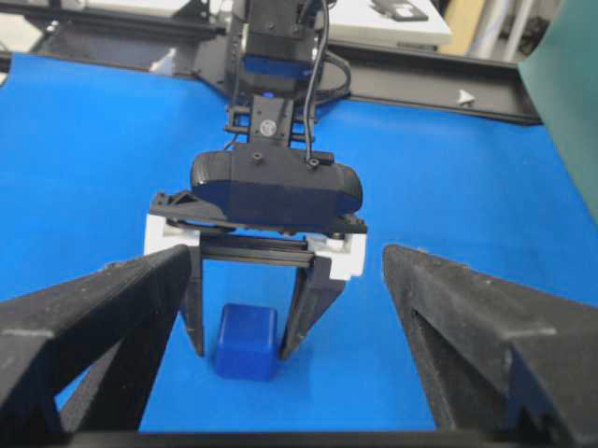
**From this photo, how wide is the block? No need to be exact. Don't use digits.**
Four centimetres

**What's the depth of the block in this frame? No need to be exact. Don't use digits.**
Forty-two centimetres

